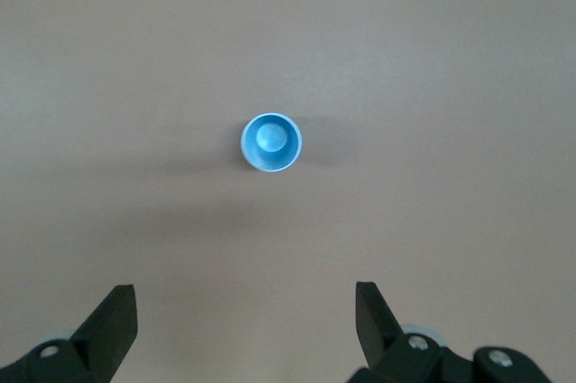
[request] How much should the hand move in the plane normal to the approach direction to point right at the blue cup at pixel (271, 138)?
[reply] right by 0.016 meters; up by 0.035 meters
[request] Would moving the gripper 0.2 meters in its pointing direction leave it still before the blue cup at pixel (271, 138)? True or false?
[reply] true
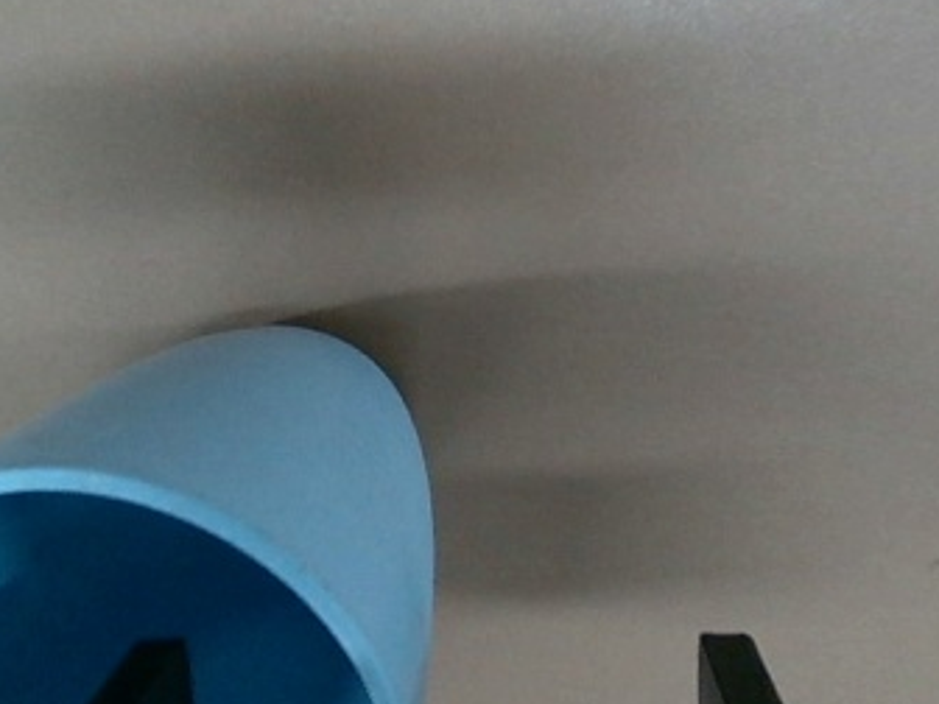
[request] How much should the hand move in the plane normal to the approach direction to point right at the blue cup at pixel (224, 501)?
[reply] left by 0.025 meters; up by 0.037 meters
